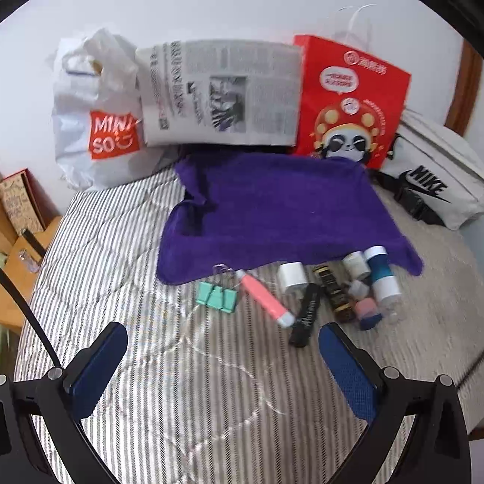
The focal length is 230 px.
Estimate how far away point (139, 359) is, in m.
0.217
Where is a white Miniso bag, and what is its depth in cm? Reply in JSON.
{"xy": [97, 123], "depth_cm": 27.4}
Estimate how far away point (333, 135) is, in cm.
35.1
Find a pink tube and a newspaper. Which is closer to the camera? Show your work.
Pink tube: pixel (265, 298), depth ≈ 24.8 cm
Newspaper: pixel (220, 93), depth ≈ 29.9 cm
Depths: 24.8 < 29.9
Answer: pink tube
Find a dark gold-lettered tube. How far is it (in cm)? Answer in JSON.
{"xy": [334, 294], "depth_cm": 25.0}
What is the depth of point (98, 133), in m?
0.281
